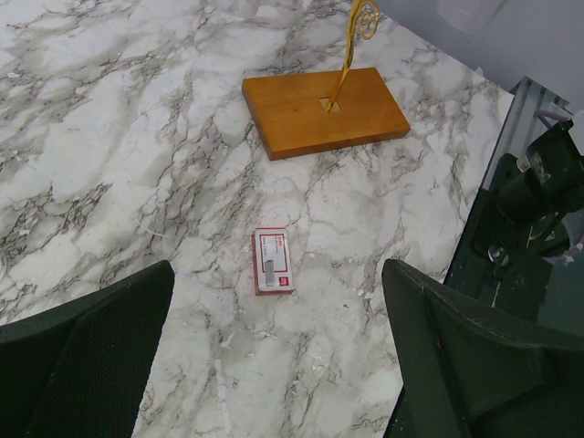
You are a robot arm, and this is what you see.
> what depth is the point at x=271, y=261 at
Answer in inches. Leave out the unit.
14.7
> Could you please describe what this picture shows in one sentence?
A dark two-fingered gripper is above a white and grey marble-patterned surface holding a small red and white rectangular item and a wooden board with a gold-coloured wire stand, with some dark objects off to the right.
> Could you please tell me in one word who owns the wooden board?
Unknown
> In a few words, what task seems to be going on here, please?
Probably picking up the small rectangular item
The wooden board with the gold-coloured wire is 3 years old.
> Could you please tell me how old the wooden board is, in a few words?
3 years old
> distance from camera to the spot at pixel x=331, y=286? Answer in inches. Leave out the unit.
15.5
